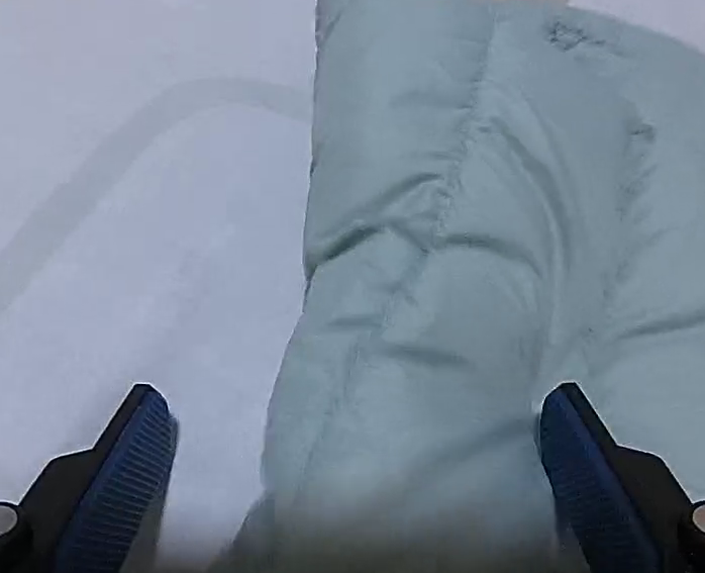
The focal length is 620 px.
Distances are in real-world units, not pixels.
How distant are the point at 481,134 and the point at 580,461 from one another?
0.273ft

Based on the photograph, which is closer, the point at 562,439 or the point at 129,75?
the point at 562,439

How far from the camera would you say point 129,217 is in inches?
6.37

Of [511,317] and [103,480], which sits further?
[511,317]

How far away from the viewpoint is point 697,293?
0.15m

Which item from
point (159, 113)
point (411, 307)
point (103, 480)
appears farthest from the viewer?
point (159, 113)

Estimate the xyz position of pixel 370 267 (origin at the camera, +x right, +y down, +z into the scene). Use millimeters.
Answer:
(4, -4, 127)

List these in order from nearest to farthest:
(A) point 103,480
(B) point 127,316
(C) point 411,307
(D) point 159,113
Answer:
(A) point 103,480
(C) point 411,307
(B) point 127,316
(D) point 159,113

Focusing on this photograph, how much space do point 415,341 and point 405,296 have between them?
0.01 m

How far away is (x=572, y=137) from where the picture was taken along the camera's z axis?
155mm

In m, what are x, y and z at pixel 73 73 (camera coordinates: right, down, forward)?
(-0.097, -0.072, 0.191)

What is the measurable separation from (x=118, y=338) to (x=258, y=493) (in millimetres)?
50

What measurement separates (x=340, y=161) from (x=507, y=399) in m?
0.07

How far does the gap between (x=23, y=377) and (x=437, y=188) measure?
10.5 cm

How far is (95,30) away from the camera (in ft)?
0.68

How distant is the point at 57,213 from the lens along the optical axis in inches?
6.20

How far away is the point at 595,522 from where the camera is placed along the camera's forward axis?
8.8 centimetres

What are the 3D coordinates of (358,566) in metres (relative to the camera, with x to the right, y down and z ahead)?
(0.001, 0.046, 0.095)

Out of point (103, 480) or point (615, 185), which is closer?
point (103, 480)

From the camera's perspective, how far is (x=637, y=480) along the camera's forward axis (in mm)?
85

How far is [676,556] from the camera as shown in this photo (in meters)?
0.07

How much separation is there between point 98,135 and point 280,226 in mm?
66

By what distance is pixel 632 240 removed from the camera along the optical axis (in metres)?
0.15
